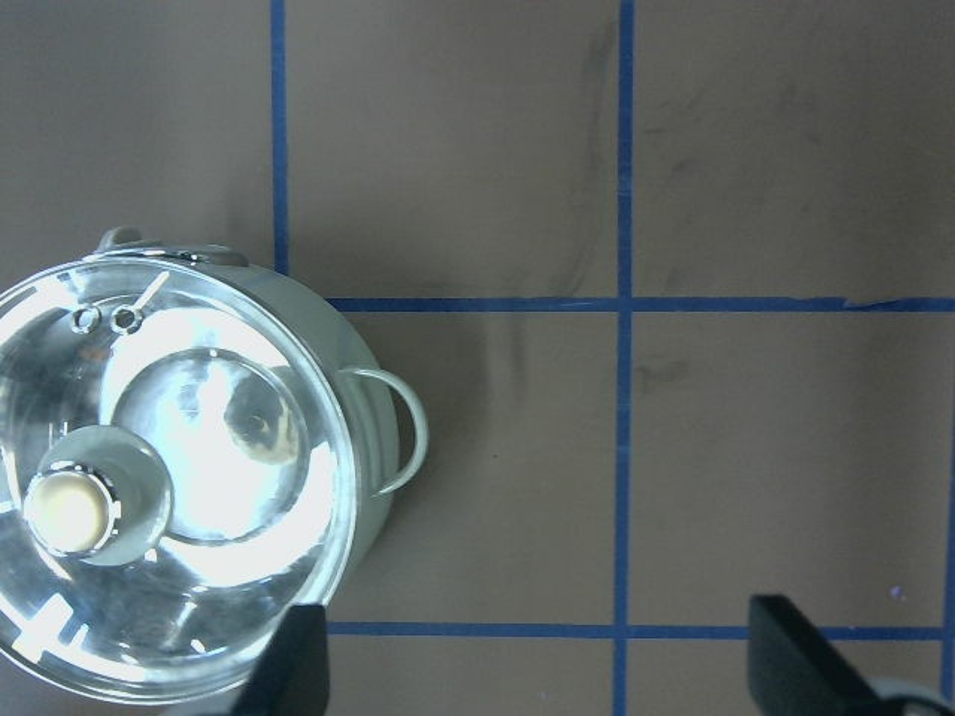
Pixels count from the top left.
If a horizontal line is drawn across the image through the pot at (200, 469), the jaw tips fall below it.
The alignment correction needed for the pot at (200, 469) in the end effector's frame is 18.3 centimetres to the left and 3.3 centimetres down.
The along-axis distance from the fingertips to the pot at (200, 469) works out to 25.8 centimetres.
